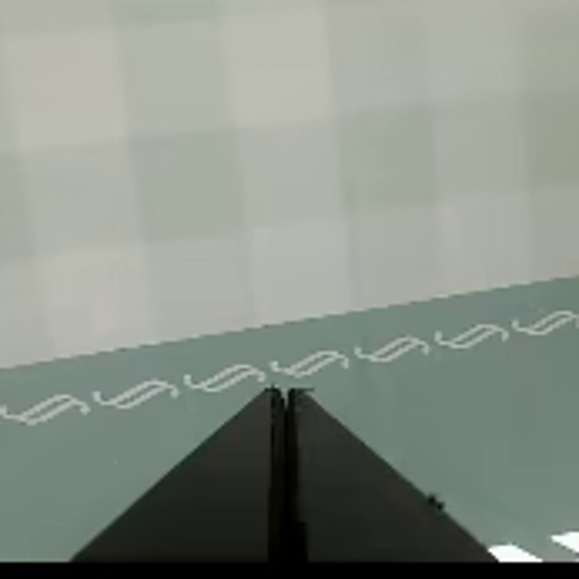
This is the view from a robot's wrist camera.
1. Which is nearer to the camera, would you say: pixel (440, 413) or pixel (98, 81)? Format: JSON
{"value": "pixel (98, 81)"}
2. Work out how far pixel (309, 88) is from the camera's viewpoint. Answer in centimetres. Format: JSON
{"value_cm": 30.5}
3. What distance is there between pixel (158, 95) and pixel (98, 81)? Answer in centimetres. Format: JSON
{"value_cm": 2.2}
